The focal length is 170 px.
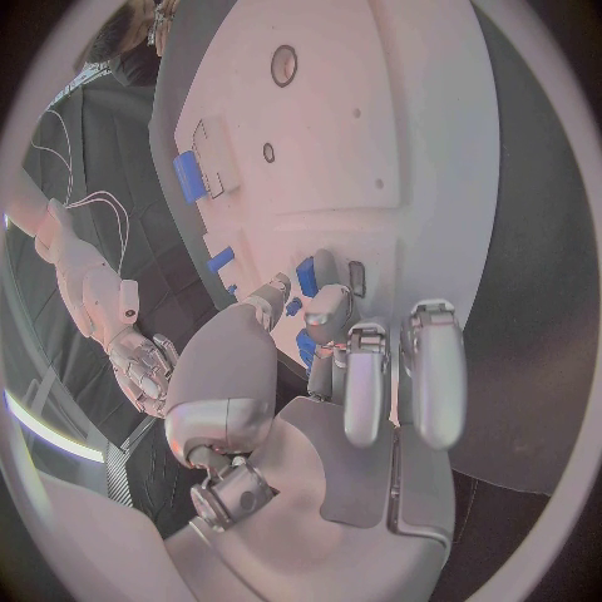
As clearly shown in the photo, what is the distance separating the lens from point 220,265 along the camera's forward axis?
213 mm

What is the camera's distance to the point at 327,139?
0.256ft

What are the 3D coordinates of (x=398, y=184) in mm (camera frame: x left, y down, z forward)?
(-46, -47, 69)

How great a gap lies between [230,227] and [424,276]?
0.228m

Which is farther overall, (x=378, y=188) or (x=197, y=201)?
(x=197, y=201)

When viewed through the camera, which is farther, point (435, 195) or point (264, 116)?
point (264, 116)

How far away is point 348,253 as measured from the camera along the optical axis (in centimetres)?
11.2

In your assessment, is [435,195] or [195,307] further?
[195,307]

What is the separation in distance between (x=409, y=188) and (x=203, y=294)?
53.46 inches

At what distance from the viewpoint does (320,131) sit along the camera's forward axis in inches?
3.05

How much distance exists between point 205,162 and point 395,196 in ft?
0.642

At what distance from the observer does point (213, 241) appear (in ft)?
0.858

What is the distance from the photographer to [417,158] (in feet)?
0.198

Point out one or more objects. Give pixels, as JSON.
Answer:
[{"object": "board", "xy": [378, 114]}]

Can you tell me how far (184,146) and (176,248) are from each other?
913mm

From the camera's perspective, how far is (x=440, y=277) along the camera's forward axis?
8.1cm

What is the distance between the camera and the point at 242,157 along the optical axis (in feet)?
0.429

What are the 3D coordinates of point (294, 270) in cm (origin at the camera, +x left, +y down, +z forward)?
(0.9, -2.6, 16.5)
